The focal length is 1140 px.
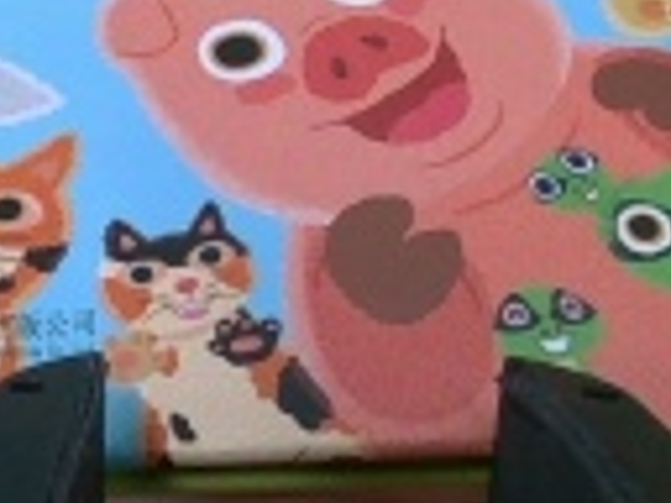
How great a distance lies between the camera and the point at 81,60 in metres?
0.119

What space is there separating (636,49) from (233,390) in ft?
0.194

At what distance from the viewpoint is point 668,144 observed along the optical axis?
0.115m

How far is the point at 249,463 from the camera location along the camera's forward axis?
9.3cm

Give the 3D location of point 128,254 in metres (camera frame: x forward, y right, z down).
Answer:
(0.102, -0.019, 0.000)

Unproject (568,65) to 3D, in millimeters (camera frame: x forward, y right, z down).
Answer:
(123, 23, -19)

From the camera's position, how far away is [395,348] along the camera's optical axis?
99 mm

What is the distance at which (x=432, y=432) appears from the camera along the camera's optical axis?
95 millimetres

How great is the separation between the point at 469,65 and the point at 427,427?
0.144 ft

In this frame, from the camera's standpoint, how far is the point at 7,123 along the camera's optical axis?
111 mm

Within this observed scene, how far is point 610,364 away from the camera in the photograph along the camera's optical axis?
10.0 cm

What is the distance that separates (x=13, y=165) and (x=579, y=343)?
54 millimetres

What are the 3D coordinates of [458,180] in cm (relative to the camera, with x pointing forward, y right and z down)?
(11.0, 1.1, -0.6)

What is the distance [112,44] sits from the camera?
12.1 cm

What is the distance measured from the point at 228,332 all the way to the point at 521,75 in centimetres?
4.4

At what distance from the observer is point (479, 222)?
0.352ft
